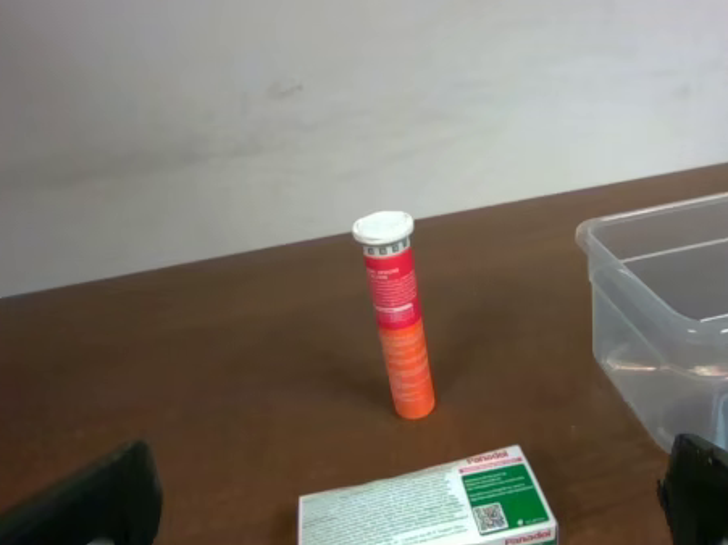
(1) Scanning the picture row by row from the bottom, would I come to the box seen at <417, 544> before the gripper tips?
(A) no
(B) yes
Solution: B
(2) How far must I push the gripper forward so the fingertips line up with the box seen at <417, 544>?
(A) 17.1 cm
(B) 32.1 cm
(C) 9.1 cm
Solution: C
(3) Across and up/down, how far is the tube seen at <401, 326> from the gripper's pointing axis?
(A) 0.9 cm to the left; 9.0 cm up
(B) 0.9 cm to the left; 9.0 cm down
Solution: B
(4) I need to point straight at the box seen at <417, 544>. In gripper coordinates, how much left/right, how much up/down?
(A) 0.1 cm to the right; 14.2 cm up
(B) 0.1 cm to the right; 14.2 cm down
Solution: B
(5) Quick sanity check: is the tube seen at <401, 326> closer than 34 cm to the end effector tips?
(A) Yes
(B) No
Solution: A
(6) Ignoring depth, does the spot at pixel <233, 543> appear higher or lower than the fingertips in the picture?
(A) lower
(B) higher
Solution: A
